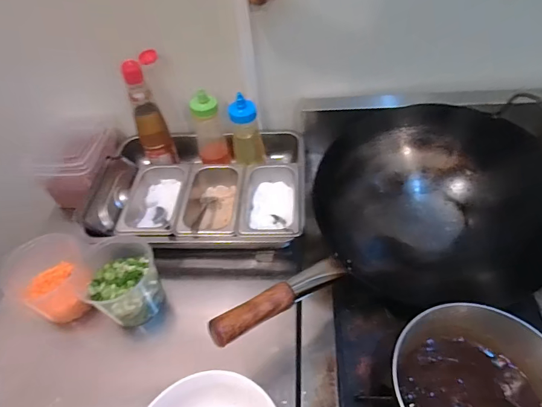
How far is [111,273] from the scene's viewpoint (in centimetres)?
60.8

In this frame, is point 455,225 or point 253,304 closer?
point 253,304

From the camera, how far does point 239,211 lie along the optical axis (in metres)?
0.67

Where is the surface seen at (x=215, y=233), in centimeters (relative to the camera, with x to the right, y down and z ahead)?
(-9.3, 5.1, 64.4)

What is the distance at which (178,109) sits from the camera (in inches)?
31.77

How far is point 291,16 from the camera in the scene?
683mm

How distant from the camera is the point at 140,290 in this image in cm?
58.5

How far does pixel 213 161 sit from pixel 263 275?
0.26m

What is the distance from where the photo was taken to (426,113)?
2.321 ft

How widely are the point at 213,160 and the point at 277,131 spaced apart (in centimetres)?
15.1

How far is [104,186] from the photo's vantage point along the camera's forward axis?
70.8cm

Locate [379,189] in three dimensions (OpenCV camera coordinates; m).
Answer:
(0.198, -0.025, 0.707)

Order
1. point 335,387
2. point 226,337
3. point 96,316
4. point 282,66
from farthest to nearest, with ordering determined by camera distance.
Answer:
point 282,66, point 96,316, point 335,387, point 226,337

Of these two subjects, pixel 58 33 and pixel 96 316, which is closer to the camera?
pixel 96 316

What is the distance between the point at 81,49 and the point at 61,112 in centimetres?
15.1

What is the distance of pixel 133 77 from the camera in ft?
2.16

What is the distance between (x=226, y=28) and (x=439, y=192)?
47.9 cm

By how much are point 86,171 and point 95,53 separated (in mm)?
269

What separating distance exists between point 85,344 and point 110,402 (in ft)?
0.34

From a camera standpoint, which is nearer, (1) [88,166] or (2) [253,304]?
(2) [253,304]

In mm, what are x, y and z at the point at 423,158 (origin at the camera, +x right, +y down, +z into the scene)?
(282, -83, 715)

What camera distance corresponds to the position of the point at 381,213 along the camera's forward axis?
27.40 inches

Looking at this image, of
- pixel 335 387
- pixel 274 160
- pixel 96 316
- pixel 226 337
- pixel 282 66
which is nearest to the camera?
pixel 226 337
